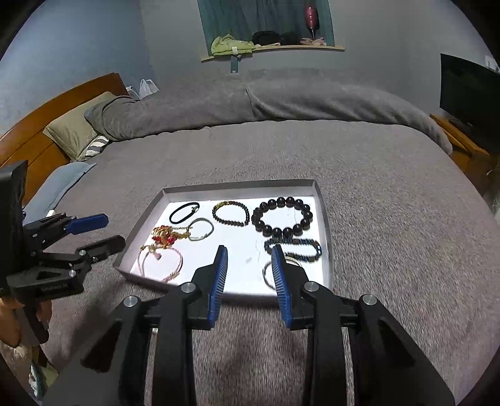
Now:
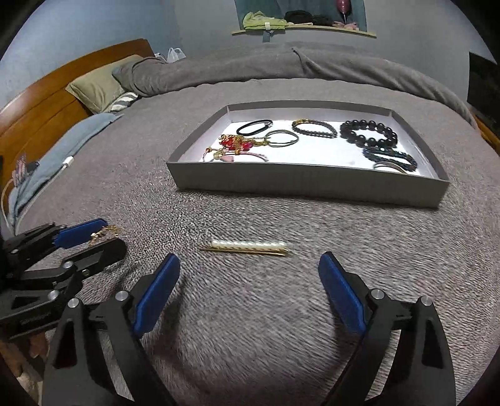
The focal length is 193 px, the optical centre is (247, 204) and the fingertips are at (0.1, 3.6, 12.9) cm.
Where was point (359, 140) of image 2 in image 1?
[265, 230]
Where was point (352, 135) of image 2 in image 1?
[260, 224]
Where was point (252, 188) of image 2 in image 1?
[167, 289]
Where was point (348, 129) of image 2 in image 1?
[259, 216]
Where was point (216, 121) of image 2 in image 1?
[154, 208]
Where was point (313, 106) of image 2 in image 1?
[234, 187]
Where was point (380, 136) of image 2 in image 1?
[292, 218]
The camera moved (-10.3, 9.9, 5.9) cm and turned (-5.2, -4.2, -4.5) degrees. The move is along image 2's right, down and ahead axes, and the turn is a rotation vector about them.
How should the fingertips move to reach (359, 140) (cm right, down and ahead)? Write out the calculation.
In image 1: (265, 230)
Lens distortion: too large to triangulate
Depth ~ 21.1 cm
Right of the camera ~ 14.7 cm
Down from the camera ~ -8.4 cm
Offset = (right, down, depth) - fingertips = (14.7, -8.4, 21.1) - (0.1, 3.6, 12.9) = (14.6, -12.0, 8.2) cm
Is that point where the fingertips would close? no
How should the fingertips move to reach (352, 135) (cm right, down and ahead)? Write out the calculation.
In image 1: (260, 224)
Lens distortion: too large to triangulate
Depth ~ 21.7 cm
Right of the camera ~ 14.1 cm
Down from the camera ~ -9.3 cm
Offset = (right, down, depth) - fingertips = (14.1, -9.3, 21.7) - (0.1, 3.6, 12.9) = (14.0, -12.9, 8.8) cm
Is that point where the fingertips would close? no
